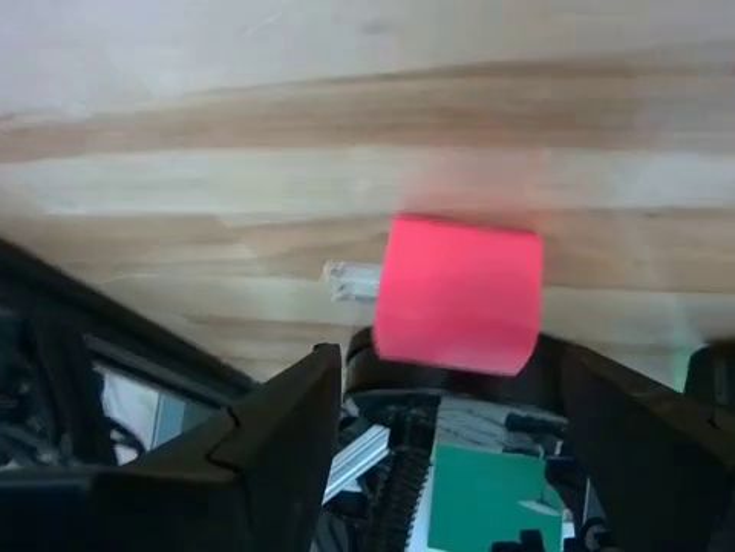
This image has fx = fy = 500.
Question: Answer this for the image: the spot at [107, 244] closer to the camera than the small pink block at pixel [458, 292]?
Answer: no

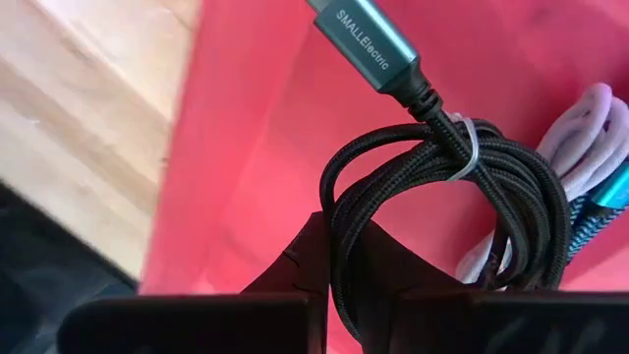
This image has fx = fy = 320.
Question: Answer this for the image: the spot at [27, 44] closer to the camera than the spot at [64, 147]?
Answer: yes

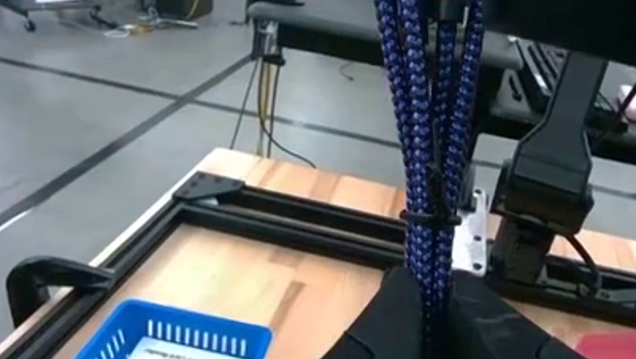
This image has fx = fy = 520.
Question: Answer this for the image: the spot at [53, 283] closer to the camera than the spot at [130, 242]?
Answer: yes

